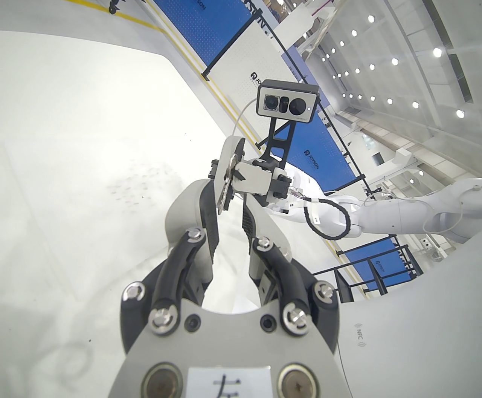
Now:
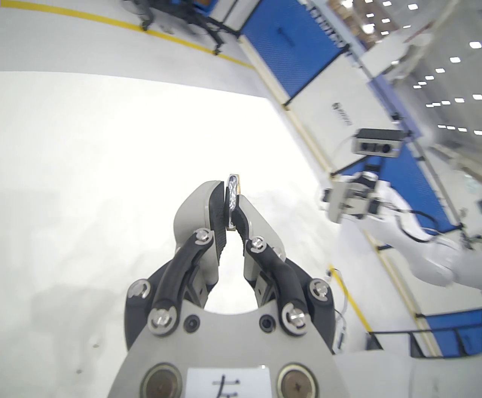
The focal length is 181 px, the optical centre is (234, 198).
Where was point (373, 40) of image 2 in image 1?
[286, 11]
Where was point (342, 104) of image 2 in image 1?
[259, 73]
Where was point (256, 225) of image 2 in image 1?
moved
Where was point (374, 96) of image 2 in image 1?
[287, 66]
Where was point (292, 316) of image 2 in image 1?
on the gripper
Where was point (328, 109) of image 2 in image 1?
[247, 79]
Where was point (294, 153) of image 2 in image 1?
[205, 121]
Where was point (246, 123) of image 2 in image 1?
[131, 82]
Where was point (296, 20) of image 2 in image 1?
out of view
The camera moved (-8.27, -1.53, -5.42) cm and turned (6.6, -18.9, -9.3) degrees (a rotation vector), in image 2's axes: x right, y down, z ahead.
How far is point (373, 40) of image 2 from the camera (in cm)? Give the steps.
Same point in image 1: (286, 11)
Lens distortion: too large to triangulate
Estimated depth ≈ 290.2 cm
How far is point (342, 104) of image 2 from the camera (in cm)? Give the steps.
Same point in image 1: (259, 73)
Lens distortion: small
Corrected for the turn = (259, 73) rotated by (-6.6, 18.9, 9.3) degrees = (341, 99)
Shift in y = 99 − 104 = -5 px, too small to triangulate
Estimated depth ≈ 242.2 cm
